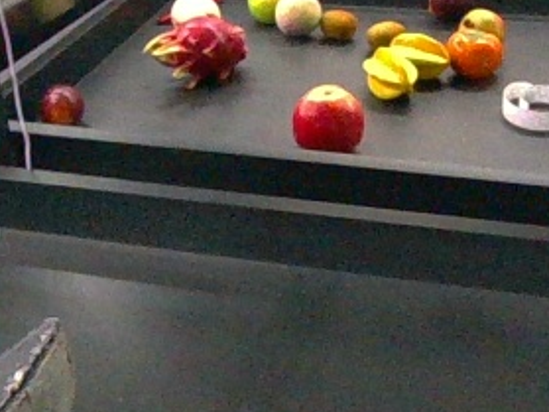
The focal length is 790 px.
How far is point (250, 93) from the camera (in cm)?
117.9
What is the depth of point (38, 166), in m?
0.950
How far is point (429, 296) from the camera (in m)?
0.764
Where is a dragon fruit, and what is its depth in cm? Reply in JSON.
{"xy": [201, 46], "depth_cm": 118.3}
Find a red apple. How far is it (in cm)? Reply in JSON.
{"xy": [327, 123], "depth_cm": 101.1}
